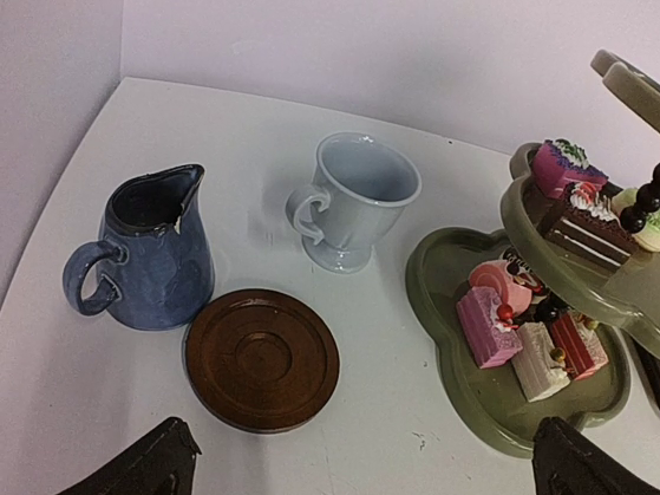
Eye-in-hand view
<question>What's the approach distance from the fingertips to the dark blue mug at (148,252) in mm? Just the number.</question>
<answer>131</answer>
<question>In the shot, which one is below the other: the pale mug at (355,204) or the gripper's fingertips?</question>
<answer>The gripper's fingertips.</answer>
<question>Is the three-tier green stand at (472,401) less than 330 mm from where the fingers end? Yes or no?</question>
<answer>Yes.</answer>
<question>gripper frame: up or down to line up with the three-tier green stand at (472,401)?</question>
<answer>down</answer>
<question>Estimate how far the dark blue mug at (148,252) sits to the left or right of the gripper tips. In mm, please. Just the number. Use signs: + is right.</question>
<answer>-131</answer>
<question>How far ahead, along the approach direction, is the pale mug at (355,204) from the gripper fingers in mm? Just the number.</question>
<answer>209</answer>
